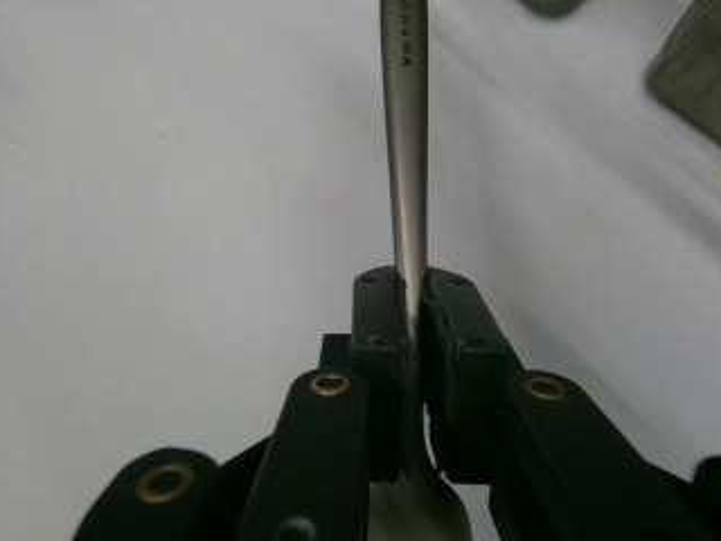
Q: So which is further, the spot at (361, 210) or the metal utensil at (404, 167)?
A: I'd go with the spot at (361, 210).
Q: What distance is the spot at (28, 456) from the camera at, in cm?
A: Approximately 15.1 cm.
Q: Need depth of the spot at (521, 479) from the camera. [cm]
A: It's 6.3 cm away.
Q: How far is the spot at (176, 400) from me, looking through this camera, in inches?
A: 5.9 in, roughly.
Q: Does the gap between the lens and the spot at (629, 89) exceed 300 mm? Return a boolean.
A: false
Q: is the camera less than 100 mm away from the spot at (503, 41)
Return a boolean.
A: false
